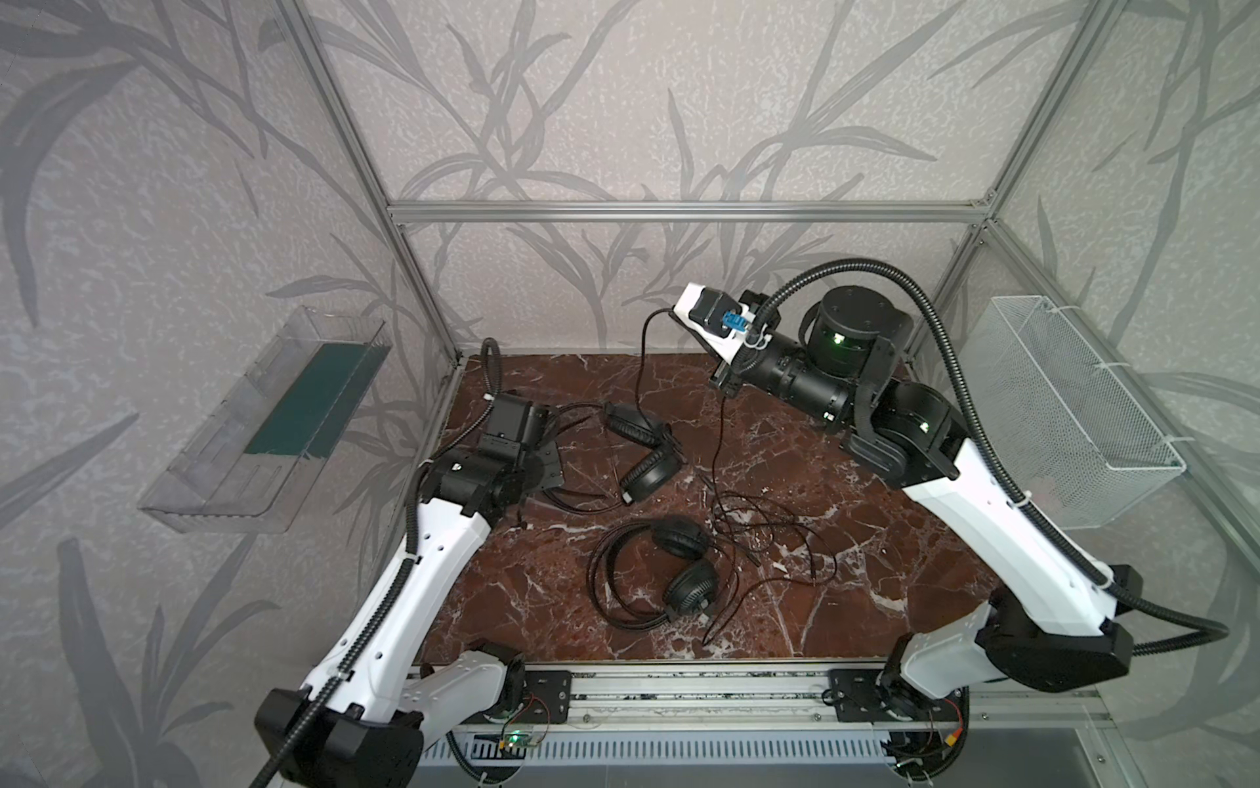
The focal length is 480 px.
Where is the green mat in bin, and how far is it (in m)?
(326, 404), 0.655 m
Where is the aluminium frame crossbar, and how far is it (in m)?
(402, 214), 0.956 m
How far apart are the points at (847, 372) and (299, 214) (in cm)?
85.2
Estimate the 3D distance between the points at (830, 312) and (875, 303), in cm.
3.9
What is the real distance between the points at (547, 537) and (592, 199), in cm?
66.9
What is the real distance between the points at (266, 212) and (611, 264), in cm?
60.2
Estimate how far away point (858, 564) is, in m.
0.893
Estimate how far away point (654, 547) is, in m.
0.908
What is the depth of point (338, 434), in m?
0.676
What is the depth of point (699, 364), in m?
1.222
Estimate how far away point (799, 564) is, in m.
0.894
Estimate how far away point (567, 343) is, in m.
1.260
